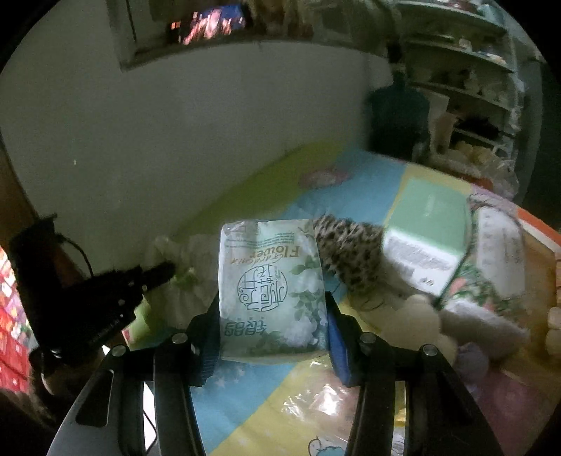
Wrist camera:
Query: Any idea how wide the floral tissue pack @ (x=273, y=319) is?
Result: The span of the floral tissue pack @ (x=273, y=319) from edge to edge is 51 millimeters.
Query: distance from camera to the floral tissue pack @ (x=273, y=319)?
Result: The camera is separated from the floral tissue pack @ (x=273, y=319) by 92 millimeters.
